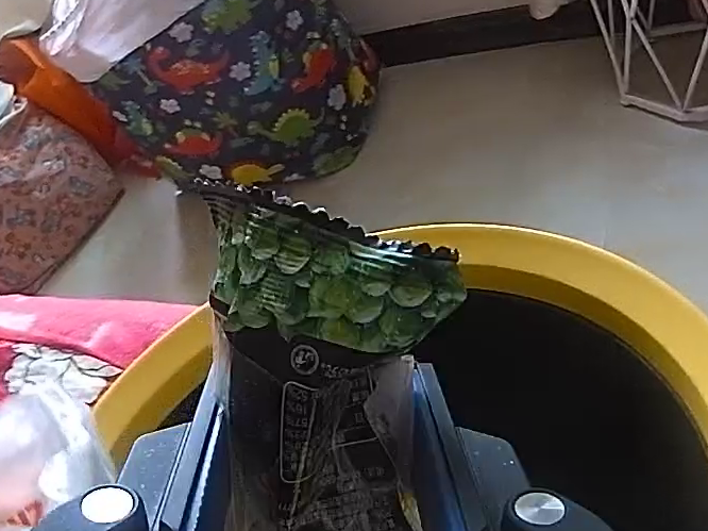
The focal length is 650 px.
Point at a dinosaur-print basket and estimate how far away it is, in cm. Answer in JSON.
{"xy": [259, 86], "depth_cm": 116.8}
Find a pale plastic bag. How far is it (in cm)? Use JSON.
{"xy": [29, 455], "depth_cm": 14.6}
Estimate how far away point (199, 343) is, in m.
0.287
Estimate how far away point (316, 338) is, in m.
0.093
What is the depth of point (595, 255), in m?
0.234
